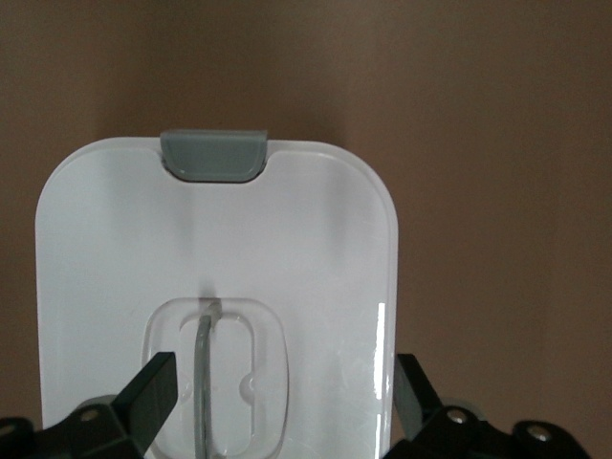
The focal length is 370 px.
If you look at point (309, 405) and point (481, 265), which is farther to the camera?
point (481, 265)

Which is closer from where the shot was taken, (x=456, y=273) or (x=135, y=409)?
(x=135, y=409)

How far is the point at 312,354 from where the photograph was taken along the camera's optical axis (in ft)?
0.810

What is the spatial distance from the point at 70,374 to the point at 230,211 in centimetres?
15.2

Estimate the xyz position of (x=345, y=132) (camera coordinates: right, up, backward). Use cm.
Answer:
(3.8, 10.5, -38.4)

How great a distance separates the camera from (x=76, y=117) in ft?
1.230

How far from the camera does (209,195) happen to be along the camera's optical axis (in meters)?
0.231

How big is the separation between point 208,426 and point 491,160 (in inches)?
14.25

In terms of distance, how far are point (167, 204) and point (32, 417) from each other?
34.8 centimetres

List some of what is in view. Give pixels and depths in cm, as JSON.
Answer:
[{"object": "lid", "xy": [286, 230], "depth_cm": 23.5}, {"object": "recessed handle", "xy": [207, 382], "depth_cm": 24.2}]

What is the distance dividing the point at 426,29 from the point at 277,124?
0.596 feet

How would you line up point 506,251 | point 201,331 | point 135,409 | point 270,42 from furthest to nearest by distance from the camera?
point 506,251 → point 270,42 → point 201,331 → point 135,409

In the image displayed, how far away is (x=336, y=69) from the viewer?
0.378m

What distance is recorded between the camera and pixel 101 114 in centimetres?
37.5

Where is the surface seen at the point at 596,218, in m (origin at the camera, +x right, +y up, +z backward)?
(0.312, 0.016, -0.399)

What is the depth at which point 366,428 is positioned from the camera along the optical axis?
0.252m

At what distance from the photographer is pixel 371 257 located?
0.239 metres

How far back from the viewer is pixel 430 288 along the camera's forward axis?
1.314ft
